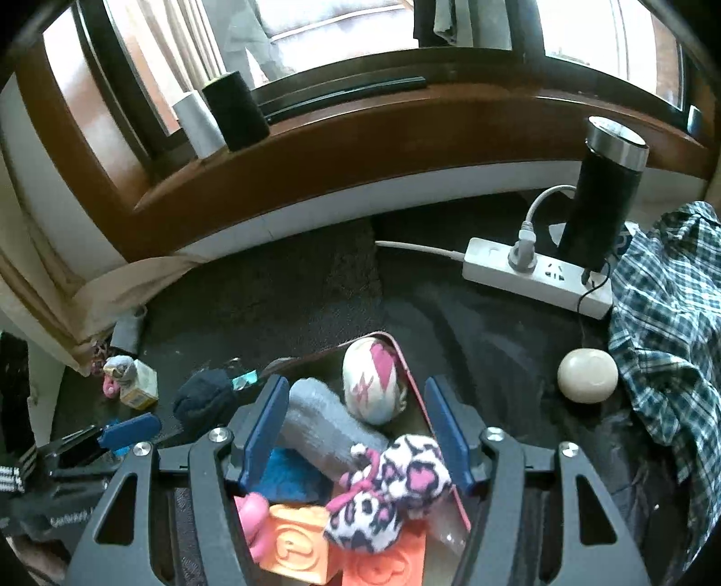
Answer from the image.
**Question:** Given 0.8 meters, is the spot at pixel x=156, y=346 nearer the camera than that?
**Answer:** yes

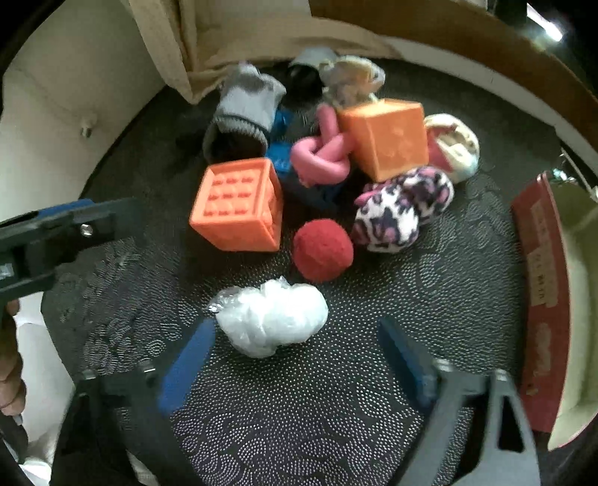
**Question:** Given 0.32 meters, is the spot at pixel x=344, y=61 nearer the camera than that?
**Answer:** yes

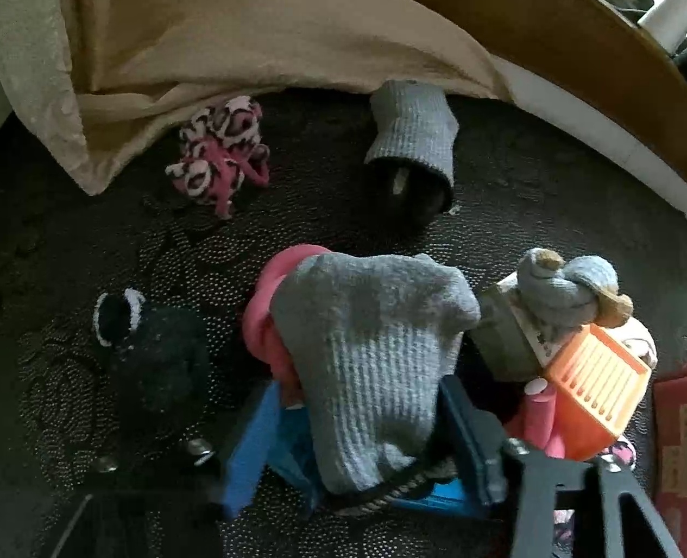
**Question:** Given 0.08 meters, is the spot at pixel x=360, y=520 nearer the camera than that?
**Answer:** no

